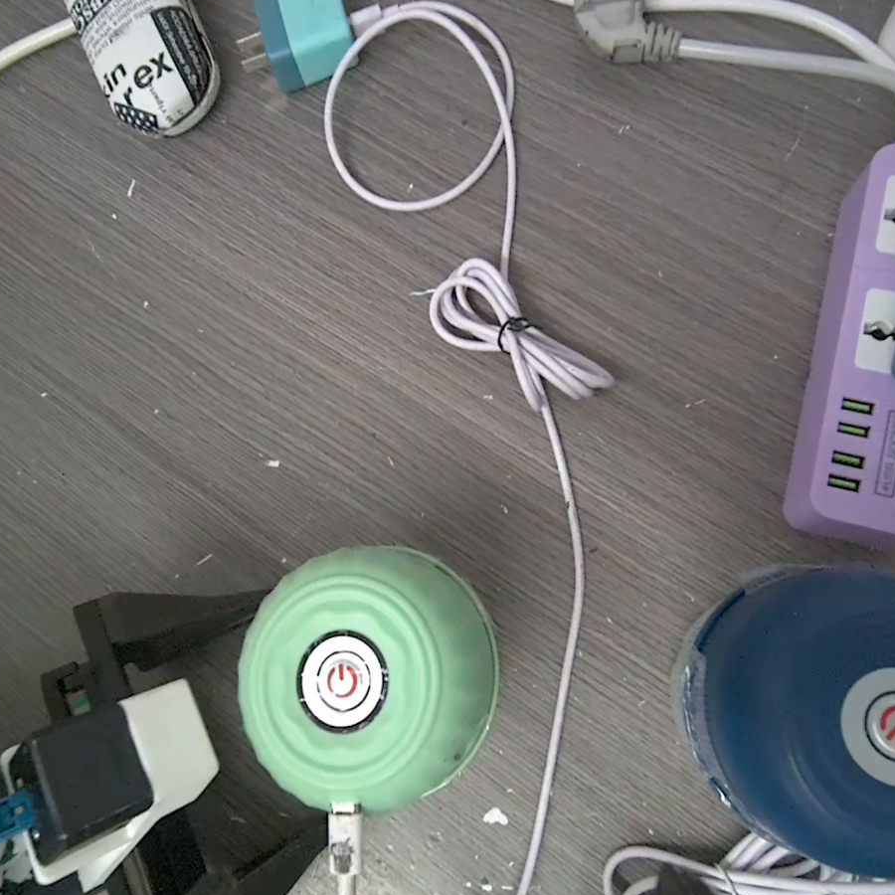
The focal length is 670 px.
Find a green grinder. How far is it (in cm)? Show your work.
Position in the image: (370, 659)
Edges: (239, 679), (497, 679)
Apparent size = 497 - 239 = 258 px
Real size: about 8.4 cm
Depth = focal length * real size / apparent size = 670 * 8.4 / 258 = 21.8 cm
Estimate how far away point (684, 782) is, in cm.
29.4
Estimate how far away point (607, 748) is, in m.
0.300
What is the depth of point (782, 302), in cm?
31.7
